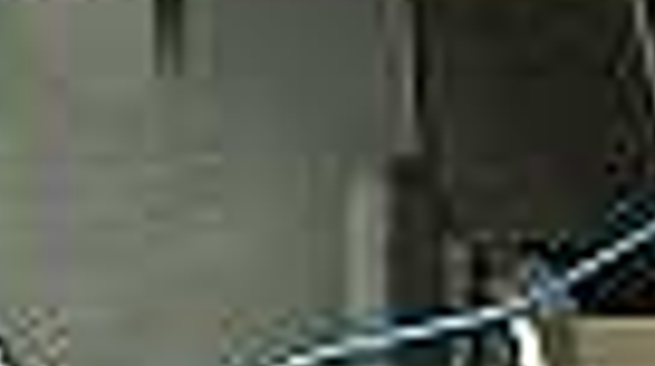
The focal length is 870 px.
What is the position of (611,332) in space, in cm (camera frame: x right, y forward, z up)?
(11.5, 34.7, -6.1)

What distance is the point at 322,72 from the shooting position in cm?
45.8

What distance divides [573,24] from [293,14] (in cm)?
19.9

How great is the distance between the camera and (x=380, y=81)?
0.463 m

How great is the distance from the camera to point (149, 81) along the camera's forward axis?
0.439 meters

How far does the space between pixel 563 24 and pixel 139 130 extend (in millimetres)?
280

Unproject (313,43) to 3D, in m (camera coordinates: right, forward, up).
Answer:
(-0.007, 0.461, 0.074)

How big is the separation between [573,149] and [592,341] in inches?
7.80

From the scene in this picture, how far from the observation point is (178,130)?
437 mm

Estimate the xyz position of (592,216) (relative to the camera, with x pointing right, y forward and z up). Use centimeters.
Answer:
(16.1, 51.9, -2.1)

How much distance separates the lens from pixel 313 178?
44.3 centimetres

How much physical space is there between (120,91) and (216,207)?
73mm

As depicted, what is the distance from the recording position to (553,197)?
513 millimetres

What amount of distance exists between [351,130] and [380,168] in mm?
25

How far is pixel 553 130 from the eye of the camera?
20.73 inches

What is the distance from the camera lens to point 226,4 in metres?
0.456

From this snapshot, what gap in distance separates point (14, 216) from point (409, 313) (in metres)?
0.188

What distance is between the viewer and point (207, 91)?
0.444 metres
